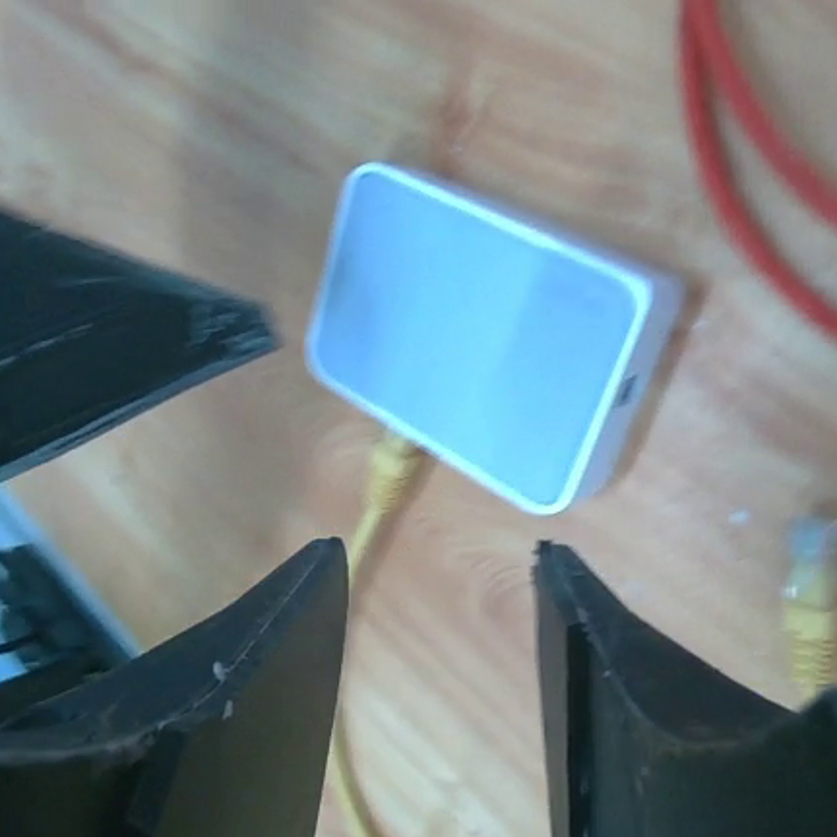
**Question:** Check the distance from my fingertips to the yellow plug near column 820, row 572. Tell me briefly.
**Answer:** Something like 105 millimetres.

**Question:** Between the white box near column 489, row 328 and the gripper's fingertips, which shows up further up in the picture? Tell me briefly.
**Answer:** In the picture, the white box near column 489, row 328 appears further up.

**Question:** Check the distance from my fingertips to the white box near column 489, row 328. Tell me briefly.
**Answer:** Something like 94 millimetres.

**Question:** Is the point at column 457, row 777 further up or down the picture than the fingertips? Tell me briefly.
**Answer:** In the picture, the point at column 457, row 777 appears further down.

